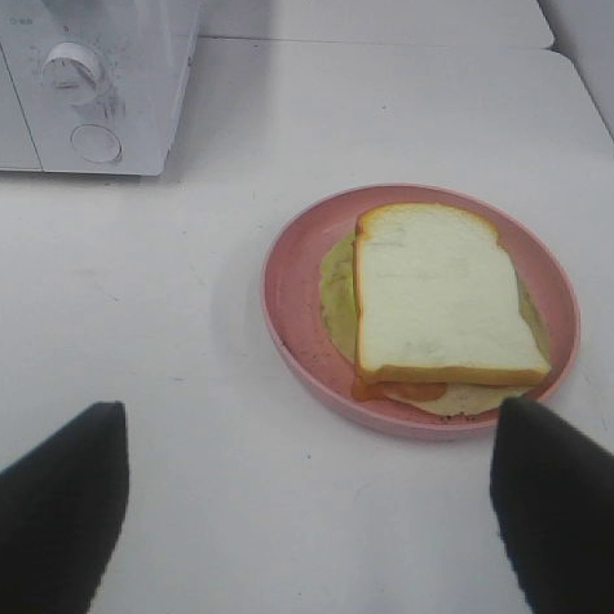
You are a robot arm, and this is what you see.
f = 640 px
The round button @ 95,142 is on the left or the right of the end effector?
left
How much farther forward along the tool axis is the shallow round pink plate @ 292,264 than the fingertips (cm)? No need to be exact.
about 34 centimetres
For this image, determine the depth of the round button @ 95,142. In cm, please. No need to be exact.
about 49 centimetres
